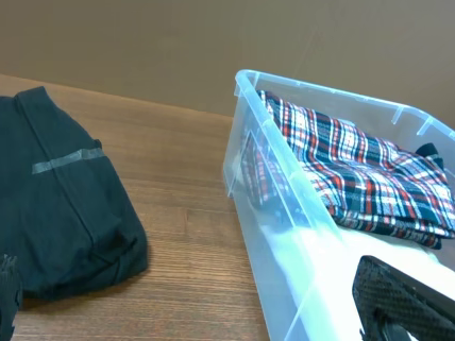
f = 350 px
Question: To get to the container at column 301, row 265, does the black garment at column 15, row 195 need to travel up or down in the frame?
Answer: down

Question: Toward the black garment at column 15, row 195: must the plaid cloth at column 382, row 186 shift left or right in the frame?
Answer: left

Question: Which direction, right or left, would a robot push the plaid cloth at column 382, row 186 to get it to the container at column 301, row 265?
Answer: left

